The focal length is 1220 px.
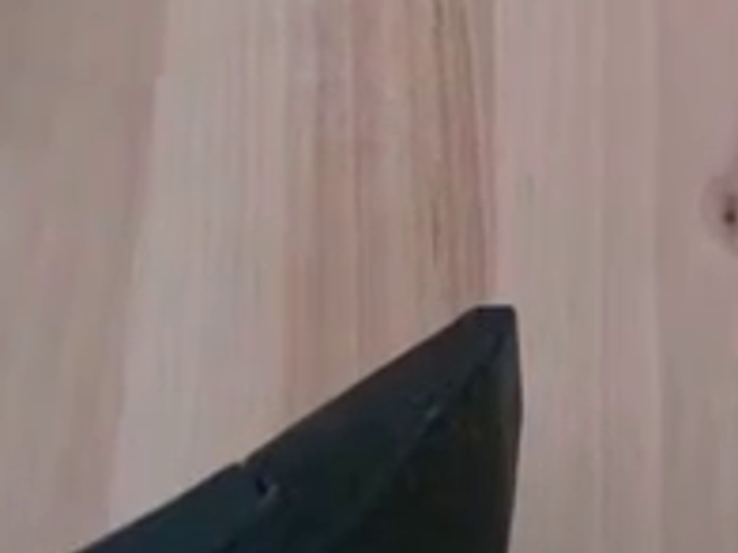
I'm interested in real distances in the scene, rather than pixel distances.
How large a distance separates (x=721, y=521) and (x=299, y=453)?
6.7 cm

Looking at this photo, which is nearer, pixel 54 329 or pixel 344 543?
pixel 344 543

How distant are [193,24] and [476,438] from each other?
0.100 m

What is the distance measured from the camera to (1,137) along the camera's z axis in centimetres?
17.7

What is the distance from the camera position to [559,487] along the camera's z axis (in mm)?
138

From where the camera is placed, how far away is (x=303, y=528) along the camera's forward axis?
7.1 cm

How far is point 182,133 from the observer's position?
169 mm

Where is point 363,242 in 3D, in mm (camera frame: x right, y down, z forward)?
(0, -4, 155)

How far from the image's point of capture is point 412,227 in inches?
6.06

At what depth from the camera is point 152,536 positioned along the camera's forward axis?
0.072 m

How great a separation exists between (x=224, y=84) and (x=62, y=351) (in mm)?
38

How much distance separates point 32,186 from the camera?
17.3 centimetres

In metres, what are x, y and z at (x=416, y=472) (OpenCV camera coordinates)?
(0.003, 0.012, 0.078)

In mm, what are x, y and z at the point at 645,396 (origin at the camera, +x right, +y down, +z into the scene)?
(31, 14, 138)

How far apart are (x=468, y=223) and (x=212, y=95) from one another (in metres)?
0.040

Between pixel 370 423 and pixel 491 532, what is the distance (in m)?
0.019

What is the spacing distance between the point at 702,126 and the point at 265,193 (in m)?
0.055

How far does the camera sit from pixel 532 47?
0.513 feet

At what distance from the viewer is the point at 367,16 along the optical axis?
0.543ft
